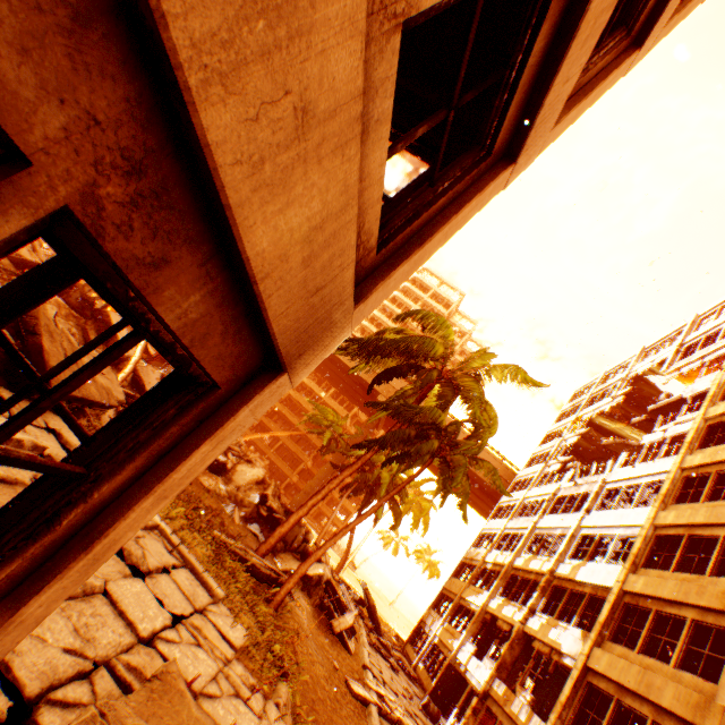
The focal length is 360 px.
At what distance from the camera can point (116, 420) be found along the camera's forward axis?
234cm

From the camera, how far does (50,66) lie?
0.78 metres

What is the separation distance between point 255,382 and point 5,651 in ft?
6.38

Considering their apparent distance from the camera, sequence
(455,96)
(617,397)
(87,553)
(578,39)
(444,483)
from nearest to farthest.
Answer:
1. (87,553)
2. (455,96)
3. (578,39)
4. (444,483)
5. (617,397)

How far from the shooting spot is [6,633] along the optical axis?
73.2 inches

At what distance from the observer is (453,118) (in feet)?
11.9

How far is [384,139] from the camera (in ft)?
6.13

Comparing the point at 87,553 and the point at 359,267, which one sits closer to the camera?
the point at 87,553

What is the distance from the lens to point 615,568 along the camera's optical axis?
14969 mm

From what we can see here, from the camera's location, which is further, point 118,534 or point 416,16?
point 118,534

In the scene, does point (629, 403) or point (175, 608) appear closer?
point (175, 608)

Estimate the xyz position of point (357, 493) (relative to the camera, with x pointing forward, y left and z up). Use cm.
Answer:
(3516, 49, -1269)

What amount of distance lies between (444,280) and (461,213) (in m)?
70.0

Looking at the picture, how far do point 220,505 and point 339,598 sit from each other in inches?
274

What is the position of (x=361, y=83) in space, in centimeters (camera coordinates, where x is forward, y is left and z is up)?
(132, 0, 101)

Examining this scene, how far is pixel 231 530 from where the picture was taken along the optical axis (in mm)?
14414

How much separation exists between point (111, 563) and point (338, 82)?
19.7ft

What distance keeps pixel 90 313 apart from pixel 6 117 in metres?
22.2

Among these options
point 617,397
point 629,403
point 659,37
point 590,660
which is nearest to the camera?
point 659,37

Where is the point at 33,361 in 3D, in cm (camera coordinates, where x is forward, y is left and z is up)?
(675, 612, 1)

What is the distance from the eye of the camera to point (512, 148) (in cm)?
343

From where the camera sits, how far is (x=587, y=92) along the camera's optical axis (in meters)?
4.08

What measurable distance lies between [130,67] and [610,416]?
36126 millimetres
